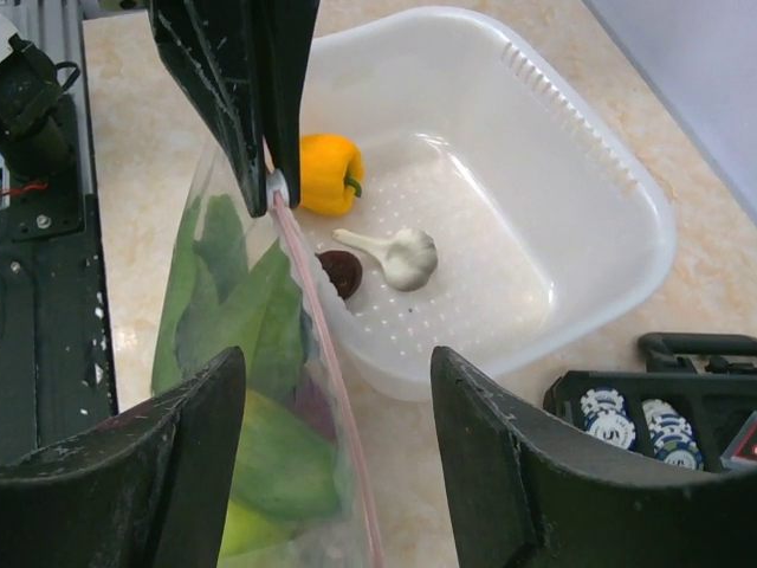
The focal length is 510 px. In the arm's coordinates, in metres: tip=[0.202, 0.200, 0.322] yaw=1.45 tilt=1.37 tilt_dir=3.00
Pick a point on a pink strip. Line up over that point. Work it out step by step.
Pink strip: pixel (286, 219)
Going straight down, the gripper lands at: (317, 493)
Gap right in the picture ≈ -0.019 m
Gap up in the picture ≈ 0.064 m
Picture right, in the arm's axes = (cos(yaw), sin(yaw)) = (cos(1.45), sin(1.45)) = (0.121, 0.993)
Picture up, in the arm's axes = (-sin(yaw), cos(yaw)) = (-0.993, 0.121)
Move = gap right × picture right + gap up × picture up = -0.019 × (0.121, 0.993) + 0.064 × (-0.993, 0.121) = (-0.066, -0.011) m
Target = tip + move = (0.202, 0.200) + (-0.066, -0.011) = (0.136, 0.189) m
Length of the move = √((-0.066)² + (-0.011)²) = 0.067 m
Lined up to begin with (within 0.02 m)? 0.067 ≥ 0.02, so no
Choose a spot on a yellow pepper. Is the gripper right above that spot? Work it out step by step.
Yellow pepper: pixel (331, 170)
Going straight down, the gripper lands at: (317, 493)
Gap right in the picture ≈ 0.005 m
Gap up in the picture ≈ 0.283 m
Picture right, in the arm's axes = (cos(yaw), sin(yaw)) = (cos(1.45), sin(1.45)) = (0.121, 0.993)
Picture up, in the arm's axes = (-sin(yaw), cos(yaw)) = (-0.993, 0.121)
Move = gap right × picture right + gap up × picture up = 0.005 × (0.121, 0.993) + 0.283 × (-0.993, 0.121) = (-0.280, 0.039) m
Target = tip + move = (0.202, 0.200) + (-0.280, 0.039) = (-0.078, 0.239) m
Length of the move = √((-0.280)² + 0.039²) = 0.283 m
Lined up (within 0.02 m)? 0.283 ≥ 0.02, so no
